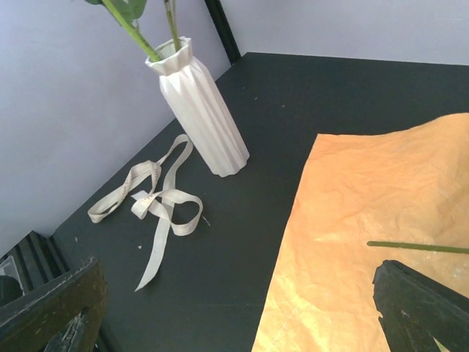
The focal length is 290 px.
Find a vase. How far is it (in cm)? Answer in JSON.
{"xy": [191, 93], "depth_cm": 41.5}
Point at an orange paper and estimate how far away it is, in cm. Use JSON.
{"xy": [396, 186], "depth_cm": 37.9}
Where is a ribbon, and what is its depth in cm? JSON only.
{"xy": [145, 203], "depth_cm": 53.7}
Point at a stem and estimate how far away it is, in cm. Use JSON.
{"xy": [130, 29], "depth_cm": 38.0}
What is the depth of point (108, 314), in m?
0.446
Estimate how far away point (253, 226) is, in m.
0.448
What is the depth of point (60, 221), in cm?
70.9
